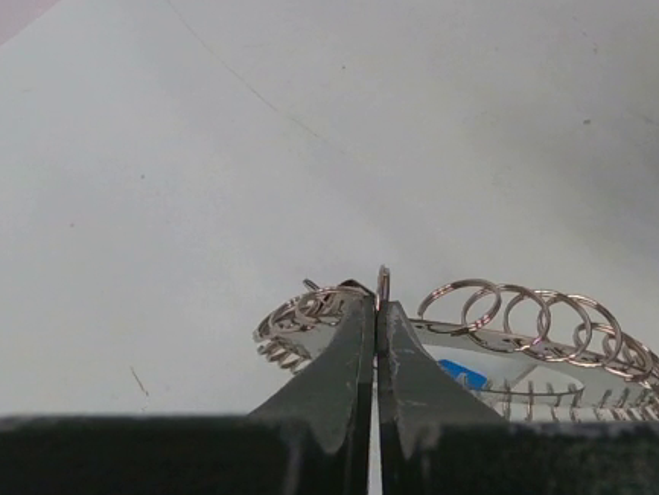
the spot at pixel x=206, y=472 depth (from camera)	3.4cm
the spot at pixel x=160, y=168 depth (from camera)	46.8cm
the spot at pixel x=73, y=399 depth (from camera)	41.3cm
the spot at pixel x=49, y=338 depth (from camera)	44.0cm
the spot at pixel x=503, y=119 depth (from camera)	38.9cm
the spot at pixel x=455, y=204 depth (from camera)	37.6cm
